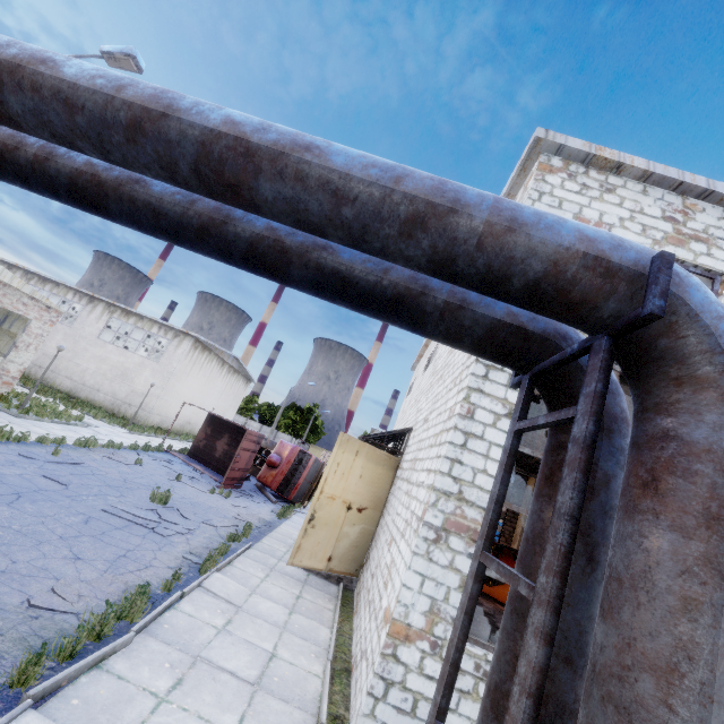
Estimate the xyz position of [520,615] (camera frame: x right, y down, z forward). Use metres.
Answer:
(1.12, 1.78, 2.54)

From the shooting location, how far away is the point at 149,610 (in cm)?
623

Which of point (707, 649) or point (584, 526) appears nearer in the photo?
point (707, 649)

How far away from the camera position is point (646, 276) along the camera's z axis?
196 cm

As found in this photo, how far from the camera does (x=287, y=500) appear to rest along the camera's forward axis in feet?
73.6

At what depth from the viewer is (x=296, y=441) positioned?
63.7m

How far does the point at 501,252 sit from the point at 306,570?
1198cm

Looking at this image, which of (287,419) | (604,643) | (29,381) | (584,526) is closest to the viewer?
(604,643)

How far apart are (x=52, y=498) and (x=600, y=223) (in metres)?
14.1

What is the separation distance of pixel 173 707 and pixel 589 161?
11.5 meters

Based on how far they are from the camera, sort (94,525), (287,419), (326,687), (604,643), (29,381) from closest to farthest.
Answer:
(604,643), (326,687), (94,525), (29,381), (287,419)

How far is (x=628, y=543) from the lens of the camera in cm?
182

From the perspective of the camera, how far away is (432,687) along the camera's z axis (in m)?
5.14

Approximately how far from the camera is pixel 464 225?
2.06m

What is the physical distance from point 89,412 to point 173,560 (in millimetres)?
20664

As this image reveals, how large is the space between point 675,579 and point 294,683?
6.52m

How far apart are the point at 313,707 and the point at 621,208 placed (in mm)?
10508

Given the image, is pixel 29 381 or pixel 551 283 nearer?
pixel 551 283

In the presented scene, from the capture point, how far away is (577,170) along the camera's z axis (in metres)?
7.64

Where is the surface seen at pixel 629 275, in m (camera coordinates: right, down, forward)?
(1.45, -0.47, 1.97)

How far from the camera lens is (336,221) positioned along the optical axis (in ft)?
7.31

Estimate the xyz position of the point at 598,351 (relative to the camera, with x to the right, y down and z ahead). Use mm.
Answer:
(1396, -63, 2133)

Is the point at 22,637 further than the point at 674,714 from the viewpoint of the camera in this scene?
Yes
